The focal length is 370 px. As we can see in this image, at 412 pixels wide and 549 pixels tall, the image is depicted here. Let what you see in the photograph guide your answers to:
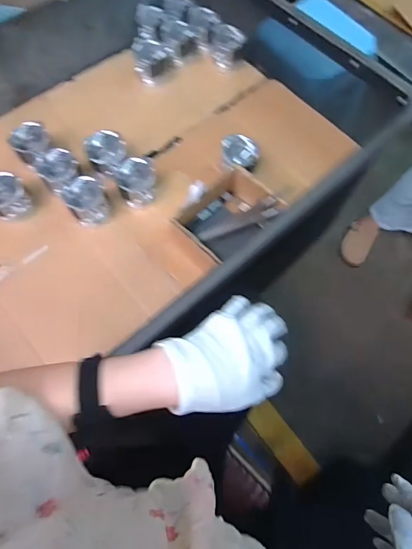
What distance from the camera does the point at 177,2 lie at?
94.1 centimetres

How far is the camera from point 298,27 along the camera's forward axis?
0.82m

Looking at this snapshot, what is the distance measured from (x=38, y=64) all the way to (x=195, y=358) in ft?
2.81

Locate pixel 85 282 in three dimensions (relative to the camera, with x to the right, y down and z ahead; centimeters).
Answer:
(-25.4, 1.6, 78.1)

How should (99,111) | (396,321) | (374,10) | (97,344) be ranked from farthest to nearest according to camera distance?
(374,10) > (396,321) > (99,111) > (97,344)

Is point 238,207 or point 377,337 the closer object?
point 238,207

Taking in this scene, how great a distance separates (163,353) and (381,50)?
1.79m

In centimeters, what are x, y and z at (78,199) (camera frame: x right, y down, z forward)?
(-26.8, -15.9, 77.3)

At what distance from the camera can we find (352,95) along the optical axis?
3.719 ft

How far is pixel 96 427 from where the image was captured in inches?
20.66

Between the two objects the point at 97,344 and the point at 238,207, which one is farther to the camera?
the point at 238,207

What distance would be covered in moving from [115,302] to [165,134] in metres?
0.44

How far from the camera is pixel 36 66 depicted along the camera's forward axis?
0.85 meters

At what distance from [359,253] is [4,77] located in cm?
115.5

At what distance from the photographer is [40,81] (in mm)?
893

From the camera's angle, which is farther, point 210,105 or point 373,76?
point 210,105

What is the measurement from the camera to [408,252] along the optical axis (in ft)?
4.25

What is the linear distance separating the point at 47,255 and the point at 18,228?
3.46 inches

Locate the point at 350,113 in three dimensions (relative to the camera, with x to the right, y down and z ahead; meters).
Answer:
(0.477, -0.532, 1.207)

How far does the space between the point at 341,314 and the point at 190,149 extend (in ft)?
2.69

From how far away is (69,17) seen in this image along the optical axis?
818 millimetres

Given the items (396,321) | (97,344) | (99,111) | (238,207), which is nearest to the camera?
(97,344)

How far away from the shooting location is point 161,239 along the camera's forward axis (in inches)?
31.54
